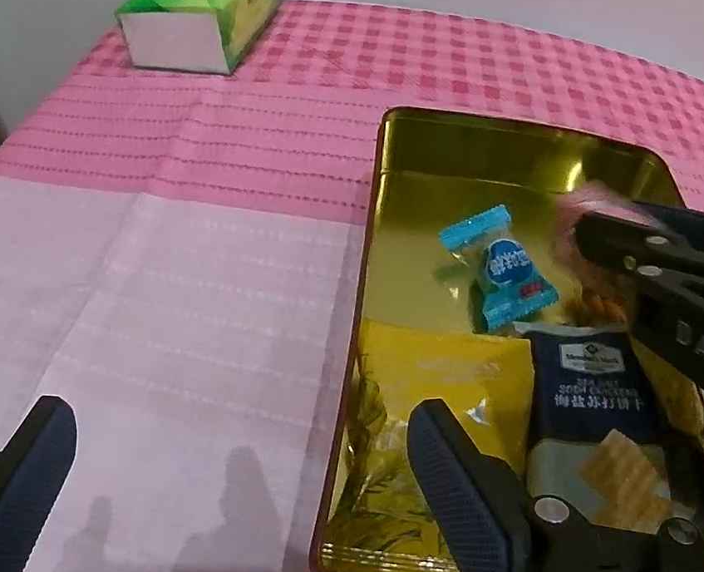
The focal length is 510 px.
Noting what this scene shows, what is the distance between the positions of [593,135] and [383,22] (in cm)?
25.6

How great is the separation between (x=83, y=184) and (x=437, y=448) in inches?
11.45

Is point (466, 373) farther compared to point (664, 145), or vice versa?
point (664, 145)

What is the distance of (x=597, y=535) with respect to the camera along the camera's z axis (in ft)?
0.237

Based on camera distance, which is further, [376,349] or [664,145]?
[664,145]

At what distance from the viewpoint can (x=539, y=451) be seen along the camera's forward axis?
167 millimetres

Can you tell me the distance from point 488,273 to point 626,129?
0.737ft

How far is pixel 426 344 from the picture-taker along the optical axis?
0.646 ft

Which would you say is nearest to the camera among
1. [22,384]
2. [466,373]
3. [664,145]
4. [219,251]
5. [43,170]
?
[466,373]

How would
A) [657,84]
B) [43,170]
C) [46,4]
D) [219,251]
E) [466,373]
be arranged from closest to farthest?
[466,373]
[219,251]
[43,170]
[657,84]
[46,4]

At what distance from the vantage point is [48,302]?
0.793 feet

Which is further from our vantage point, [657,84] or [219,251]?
[657,84]

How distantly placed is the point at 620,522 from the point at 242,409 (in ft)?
0.527

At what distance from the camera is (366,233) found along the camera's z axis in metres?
0.214

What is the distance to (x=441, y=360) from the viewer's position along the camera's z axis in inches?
7.53

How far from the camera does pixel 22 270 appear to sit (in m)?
0.252

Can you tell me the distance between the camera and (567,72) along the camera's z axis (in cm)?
40.0

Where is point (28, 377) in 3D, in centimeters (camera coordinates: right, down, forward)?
(-15.7, 4.8, 21.4)

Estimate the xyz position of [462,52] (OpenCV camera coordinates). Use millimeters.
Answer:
(104, -197, 407)

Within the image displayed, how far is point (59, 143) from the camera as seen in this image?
320 millimetres

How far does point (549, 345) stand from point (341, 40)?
0.327m

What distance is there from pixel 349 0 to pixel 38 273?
393mm

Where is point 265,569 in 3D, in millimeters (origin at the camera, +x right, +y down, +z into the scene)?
(-28, 111, 177)
